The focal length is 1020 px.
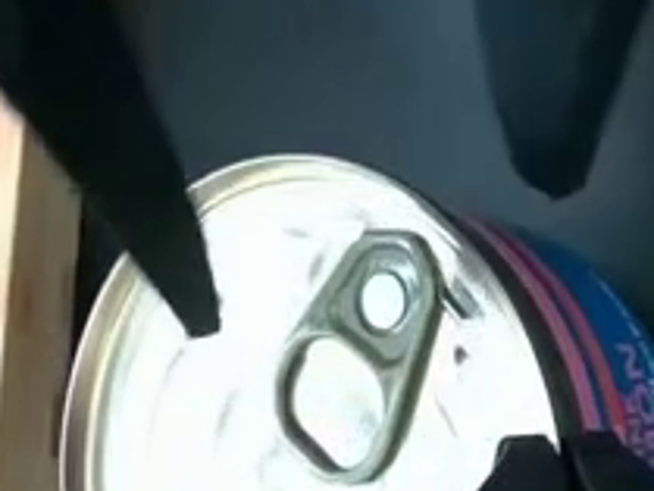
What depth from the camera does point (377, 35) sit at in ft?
0.657

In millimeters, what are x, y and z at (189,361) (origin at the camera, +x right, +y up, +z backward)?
(-19, -16, -143)

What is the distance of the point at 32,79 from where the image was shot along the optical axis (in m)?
0.085

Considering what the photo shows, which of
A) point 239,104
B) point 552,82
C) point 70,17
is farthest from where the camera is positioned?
point 239,104

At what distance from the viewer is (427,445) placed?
0.122 m

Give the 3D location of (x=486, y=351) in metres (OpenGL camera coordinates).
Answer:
(0.019, -0.013, -0.118)

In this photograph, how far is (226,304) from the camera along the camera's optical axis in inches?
5.53

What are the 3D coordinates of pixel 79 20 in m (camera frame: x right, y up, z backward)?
(-0.019, 0.018, -0.084)

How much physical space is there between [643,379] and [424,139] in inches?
2.78

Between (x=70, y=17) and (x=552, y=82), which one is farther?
(x=552, y=82)

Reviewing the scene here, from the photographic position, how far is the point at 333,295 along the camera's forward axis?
0.424ft

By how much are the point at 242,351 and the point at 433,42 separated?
82mm

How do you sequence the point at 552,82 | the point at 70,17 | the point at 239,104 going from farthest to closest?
the point at 239,104 > the point at 552,82 > the point at 70,17

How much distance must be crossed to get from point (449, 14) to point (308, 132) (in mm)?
36

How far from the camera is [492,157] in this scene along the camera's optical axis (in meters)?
0.181

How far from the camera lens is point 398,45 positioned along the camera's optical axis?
0.197 meters

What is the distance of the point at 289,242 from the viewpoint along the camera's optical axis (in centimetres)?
13.5

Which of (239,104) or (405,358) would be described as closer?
(405,358)

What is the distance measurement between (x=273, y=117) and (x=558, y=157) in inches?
3.70

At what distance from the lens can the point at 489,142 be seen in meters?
0.182

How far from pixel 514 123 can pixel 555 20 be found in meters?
0.016
